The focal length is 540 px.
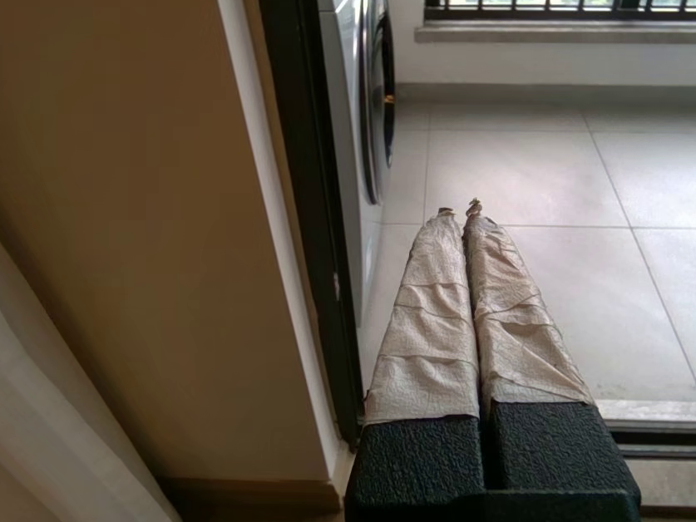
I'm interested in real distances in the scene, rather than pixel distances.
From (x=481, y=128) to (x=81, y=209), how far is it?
6.663ft

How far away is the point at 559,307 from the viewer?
1.393 m

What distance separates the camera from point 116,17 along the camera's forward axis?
1.072 feet

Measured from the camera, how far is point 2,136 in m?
0.365

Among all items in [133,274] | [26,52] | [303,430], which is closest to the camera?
[26,52]

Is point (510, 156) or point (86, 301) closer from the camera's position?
point (86, 301)

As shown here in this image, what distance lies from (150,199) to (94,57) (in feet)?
0.334

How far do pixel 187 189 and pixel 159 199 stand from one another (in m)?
0.022

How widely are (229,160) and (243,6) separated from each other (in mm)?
106

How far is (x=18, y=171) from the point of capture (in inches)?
14.99

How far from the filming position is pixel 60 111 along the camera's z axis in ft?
1.177

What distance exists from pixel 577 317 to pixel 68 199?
4.147 feet

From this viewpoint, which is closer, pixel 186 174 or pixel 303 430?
pixel 186 174

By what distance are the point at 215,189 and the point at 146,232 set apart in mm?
63

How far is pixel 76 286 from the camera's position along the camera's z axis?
44.6cm

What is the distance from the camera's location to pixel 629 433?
0.990 m

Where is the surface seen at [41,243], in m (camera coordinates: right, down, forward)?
(-0.219, -0.013, 0.417)

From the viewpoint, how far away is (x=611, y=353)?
1252 millimetres

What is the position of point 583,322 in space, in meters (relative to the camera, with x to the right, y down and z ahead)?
(0.612, 0.161, 1.342)

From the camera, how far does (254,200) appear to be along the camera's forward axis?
42.0 cm

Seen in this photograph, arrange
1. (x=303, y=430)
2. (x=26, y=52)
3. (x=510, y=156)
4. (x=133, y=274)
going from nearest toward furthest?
(x=26, y=52)
(x=133, y=274)
(x=303, y=430)
(x=510, y=156)

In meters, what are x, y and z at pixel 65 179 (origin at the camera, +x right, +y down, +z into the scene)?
(-0.189, -0.055, 0.388)
